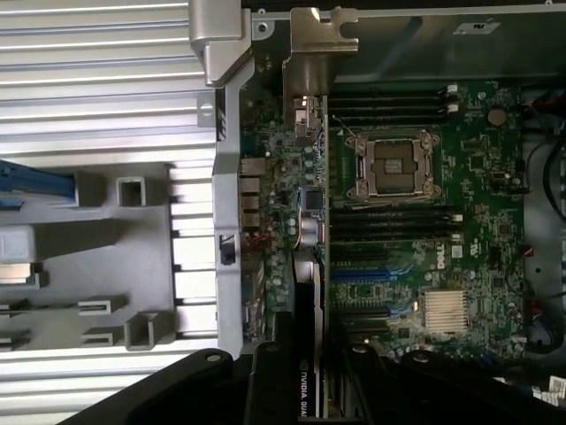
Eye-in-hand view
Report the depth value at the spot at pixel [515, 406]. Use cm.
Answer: Approximately 8.1 centimetres.
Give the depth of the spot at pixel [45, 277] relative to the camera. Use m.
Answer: Somewhere near 0.393 metres.
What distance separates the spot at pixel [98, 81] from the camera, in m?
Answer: Close to 0.397 metres.
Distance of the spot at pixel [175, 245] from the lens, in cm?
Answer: I'd say 40.0 centimetres.
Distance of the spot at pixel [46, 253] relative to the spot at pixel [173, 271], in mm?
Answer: Straight line: 146 millimetres.
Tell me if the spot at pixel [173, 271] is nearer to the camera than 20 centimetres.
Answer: no
